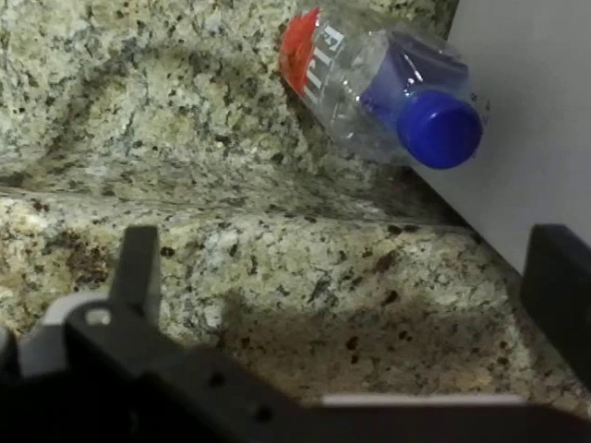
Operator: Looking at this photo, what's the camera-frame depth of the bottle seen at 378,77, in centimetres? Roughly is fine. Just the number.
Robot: 30
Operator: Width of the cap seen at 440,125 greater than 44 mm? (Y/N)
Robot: N
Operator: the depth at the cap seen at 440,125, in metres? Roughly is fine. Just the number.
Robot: 0.27
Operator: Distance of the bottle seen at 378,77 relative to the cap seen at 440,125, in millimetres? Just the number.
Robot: 41
